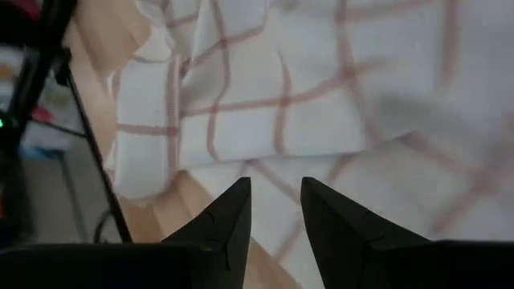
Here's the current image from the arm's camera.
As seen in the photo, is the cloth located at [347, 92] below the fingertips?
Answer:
no
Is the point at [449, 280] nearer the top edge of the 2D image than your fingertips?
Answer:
no
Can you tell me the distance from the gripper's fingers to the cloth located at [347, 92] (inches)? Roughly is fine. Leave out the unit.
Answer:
3
